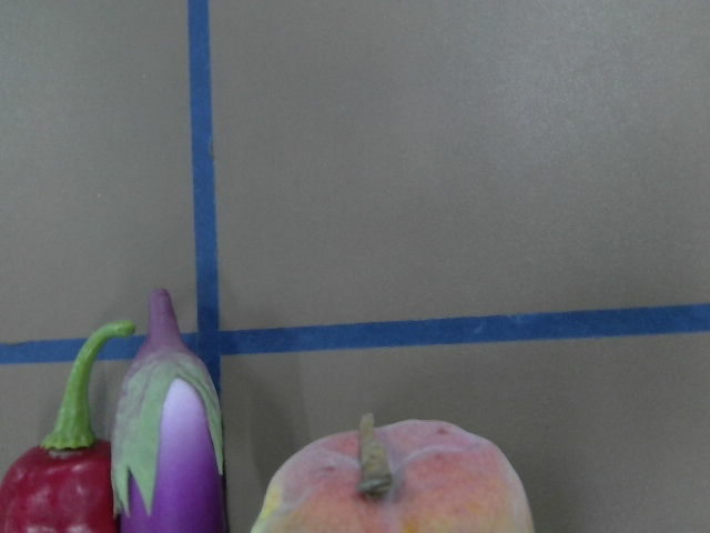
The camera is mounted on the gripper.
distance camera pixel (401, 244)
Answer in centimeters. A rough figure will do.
I'd estimate 20 centimeters.
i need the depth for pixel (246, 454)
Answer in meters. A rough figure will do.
It's roughly 0.20 meters from the lens.
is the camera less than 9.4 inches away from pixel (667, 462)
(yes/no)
yes
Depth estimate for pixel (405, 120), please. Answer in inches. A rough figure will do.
About 8 inches from the camera.
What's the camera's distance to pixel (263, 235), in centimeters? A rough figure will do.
Maybe 21 centimeters.
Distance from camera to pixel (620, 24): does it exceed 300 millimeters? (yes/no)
no
